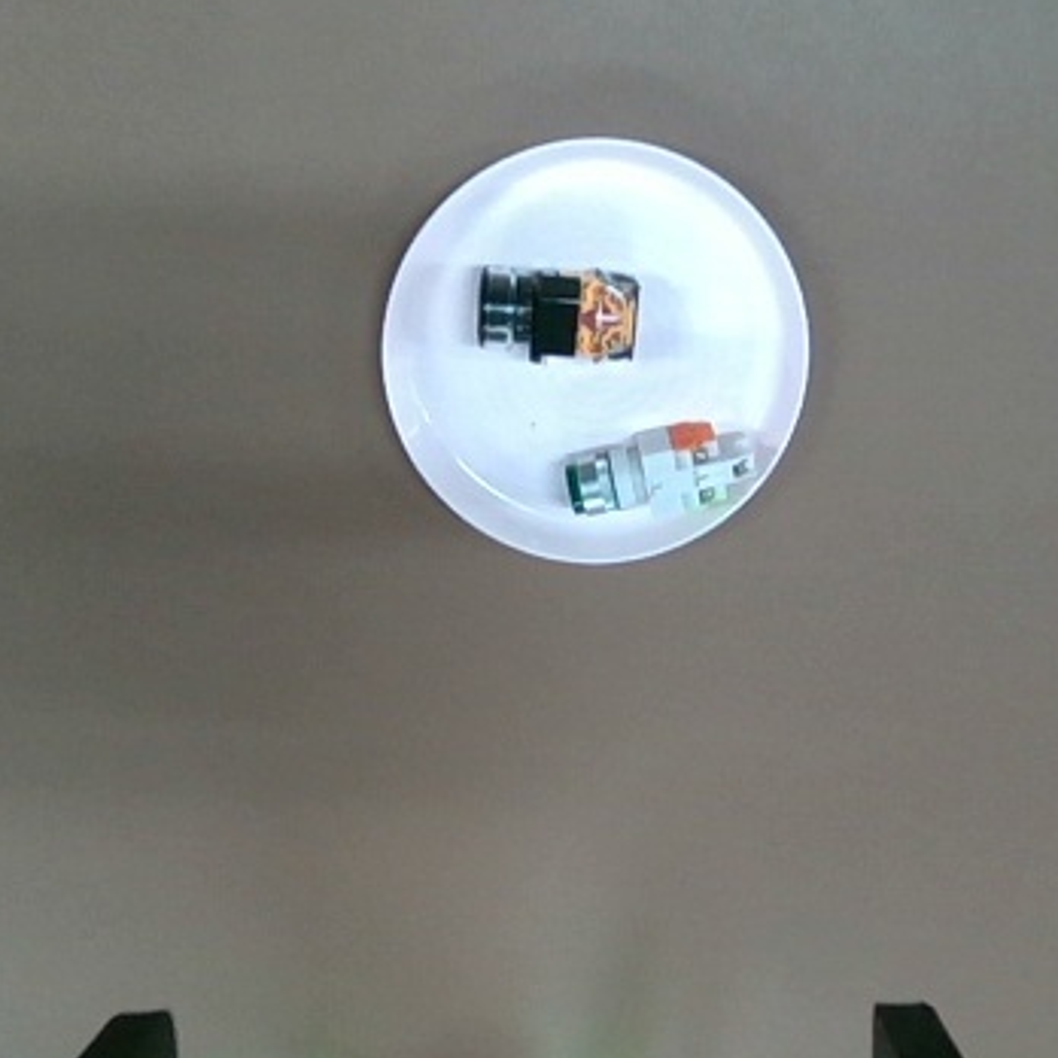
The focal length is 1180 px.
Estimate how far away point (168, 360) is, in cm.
52.1
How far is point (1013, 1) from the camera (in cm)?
47.2
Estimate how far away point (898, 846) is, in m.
0.64
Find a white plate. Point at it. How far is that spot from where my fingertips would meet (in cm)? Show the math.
Where the fingertips would meet: at (525, 1029), depth ~ 16.4 cm
White plate: at (490, 421), depth ~ 53.2 cm
Forward = object depth - fingertip depth = 53.2 - 16.4 = 36.8 cm
Right of the fingertips ~ -4.0 cm
Down from the fingertips ~ -14.1 cm
Distance = sqrt(forward**2 + right**2 + down**2) = sqrt(36.8**2 + (-4.0)**2 + (-14.1)**2) = 39.6 cm
